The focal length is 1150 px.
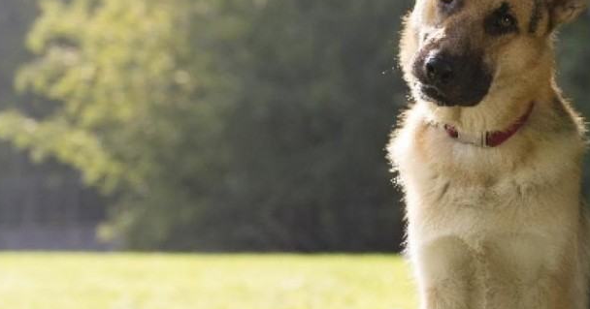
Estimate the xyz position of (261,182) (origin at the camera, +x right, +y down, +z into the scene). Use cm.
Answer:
(-92, 78, 3186)

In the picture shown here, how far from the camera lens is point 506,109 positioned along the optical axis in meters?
4.02

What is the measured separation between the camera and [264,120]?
31.3m

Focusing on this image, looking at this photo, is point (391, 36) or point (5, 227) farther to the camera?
point (5, 227)

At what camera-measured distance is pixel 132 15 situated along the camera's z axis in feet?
106

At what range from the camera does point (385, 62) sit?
30.5 meters

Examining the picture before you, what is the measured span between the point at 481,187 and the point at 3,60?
1712 inches

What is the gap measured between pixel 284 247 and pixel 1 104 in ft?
58.4

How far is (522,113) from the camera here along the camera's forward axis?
159 inches

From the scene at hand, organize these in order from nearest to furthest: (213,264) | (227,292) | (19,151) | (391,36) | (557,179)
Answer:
(557,179) < (227,292) < (213,264) < (391,36) < (19,151)

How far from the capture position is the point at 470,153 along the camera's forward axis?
13.1 feet

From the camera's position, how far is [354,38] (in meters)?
30.7

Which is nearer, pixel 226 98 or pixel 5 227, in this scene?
pixel 226 98

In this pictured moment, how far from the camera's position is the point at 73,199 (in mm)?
45820

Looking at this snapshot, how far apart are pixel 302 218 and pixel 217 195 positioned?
249 centimetres

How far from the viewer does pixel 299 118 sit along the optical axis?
103 ft

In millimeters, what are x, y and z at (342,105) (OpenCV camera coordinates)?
(1235, -1295, 30158)

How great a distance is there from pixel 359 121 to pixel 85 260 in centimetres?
1172

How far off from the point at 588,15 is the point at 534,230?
23987 millimetres

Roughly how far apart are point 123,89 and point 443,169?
2866 centimetres

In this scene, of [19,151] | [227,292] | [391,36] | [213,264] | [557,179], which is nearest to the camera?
[557,179]

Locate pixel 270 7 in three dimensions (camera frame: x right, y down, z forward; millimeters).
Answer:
(-656, -3945, 30970)

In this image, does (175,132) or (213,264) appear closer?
(213,264)
